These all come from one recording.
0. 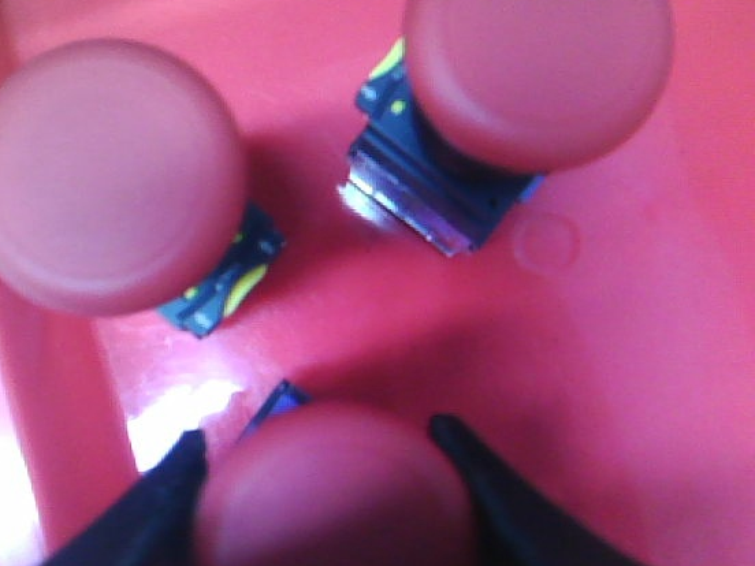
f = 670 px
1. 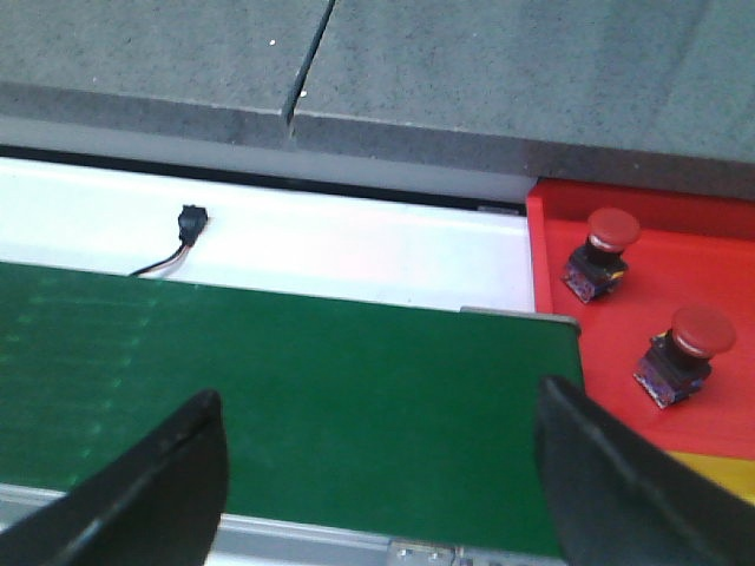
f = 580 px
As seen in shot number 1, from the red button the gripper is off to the left.
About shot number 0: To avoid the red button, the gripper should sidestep left.
